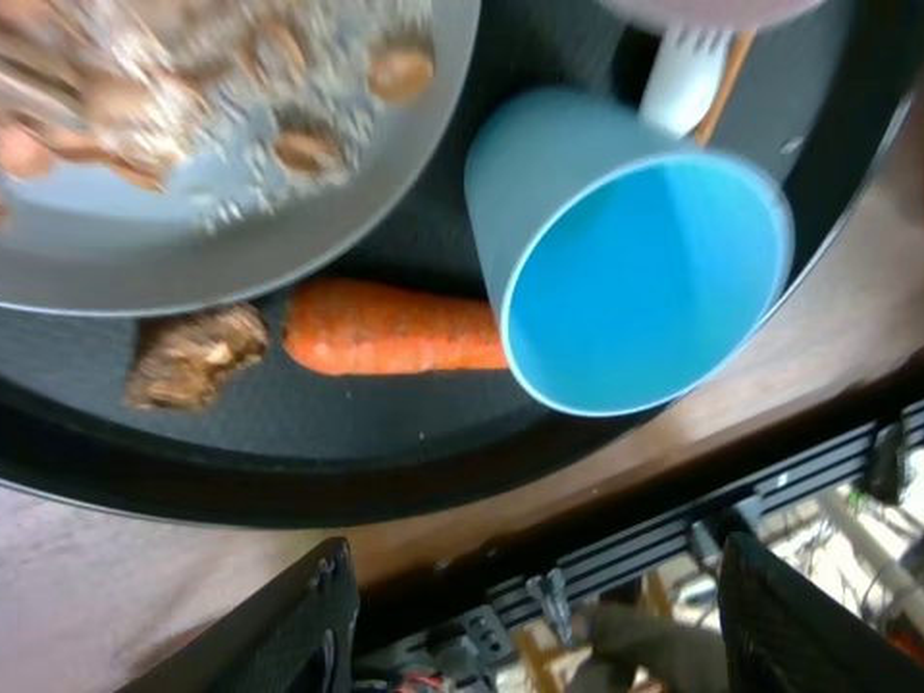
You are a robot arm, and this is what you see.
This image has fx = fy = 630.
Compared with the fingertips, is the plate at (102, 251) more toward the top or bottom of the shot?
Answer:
Top.
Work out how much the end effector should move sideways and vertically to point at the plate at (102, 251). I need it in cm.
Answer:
Left 12.7 cm; up 1.8 cm.
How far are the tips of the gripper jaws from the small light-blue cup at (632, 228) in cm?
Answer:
~12.7 cm.
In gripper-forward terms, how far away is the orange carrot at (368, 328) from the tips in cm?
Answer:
~11.2 cm.
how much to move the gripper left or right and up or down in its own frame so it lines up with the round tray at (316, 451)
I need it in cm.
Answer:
Left 9.5 cm; down 8.4 cm.
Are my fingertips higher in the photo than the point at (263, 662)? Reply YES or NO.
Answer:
YES.
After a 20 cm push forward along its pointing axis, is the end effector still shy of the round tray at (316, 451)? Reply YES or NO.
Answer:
NO.
